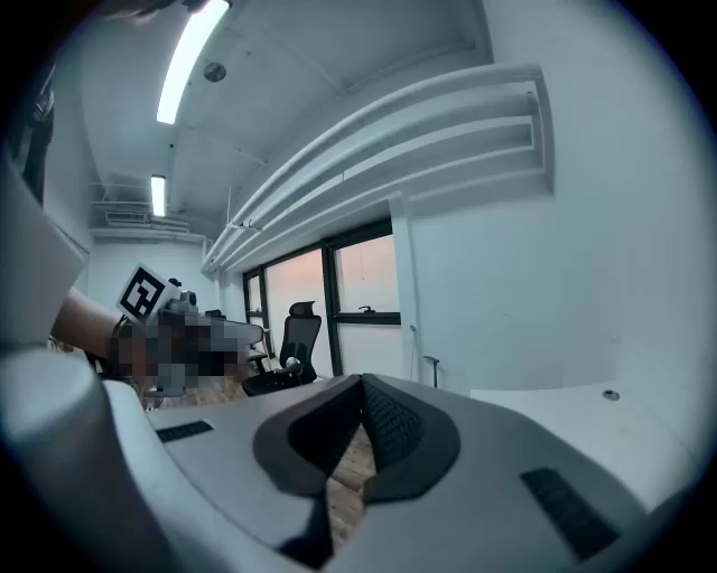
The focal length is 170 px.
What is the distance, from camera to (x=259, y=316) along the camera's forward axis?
297.3 cm

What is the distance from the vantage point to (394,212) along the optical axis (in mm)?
1104

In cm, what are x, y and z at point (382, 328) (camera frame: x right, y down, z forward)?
(20.7, 36.9, 158.3)

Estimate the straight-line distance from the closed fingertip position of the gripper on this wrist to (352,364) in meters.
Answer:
1.88

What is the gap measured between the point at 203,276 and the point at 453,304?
192.40 inches

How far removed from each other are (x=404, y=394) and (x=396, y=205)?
1228 mm

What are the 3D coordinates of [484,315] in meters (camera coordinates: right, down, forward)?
(0.725, 0.147, 0.858)

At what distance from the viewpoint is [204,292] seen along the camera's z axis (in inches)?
124.17

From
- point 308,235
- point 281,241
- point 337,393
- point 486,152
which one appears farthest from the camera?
point 281,241

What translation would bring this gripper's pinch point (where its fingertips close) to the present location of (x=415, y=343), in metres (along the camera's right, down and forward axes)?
(0.366, 0.299, 0.958)

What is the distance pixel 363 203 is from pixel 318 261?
100.5cm

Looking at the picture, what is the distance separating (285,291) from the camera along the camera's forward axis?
8.060 feet

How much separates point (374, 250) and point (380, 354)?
1.02 meters

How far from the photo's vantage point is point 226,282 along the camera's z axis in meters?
3.26

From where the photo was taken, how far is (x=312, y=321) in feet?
5.21

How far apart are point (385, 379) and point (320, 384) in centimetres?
4.0

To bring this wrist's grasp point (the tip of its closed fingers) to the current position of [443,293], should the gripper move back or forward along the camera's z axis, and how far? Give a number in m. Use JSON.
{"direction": "forward", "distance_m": 0.890}

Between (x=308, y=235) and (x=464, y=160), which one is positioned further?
(x=308, y=235)

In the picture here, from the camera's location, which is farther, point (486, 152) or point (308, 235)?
point (308, 235)

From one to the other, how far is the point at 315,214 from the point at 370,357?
155.8 cm

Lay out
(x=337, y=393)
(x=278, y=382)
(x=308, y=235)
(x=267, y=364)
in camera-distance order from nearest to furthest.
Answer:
(x=337, y=393)
(x=278, y=382)
(x=308, y=235)
(x=267, y=364)

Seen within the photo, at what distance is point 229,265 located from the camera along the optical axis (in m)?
3.02

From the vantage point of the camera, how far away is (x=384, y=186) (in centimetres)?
113.4

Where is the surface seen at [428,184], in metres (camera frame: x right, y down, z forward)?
(0.462, -0.725, 0.999)

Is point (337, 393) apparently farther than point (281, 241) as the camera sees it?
No

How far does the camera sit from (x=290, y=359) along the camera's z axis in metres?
1.46

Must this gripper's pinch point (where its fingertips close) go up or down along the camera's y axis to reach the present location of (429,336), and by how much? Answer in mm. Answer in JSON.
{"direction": "down", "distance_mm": 254}
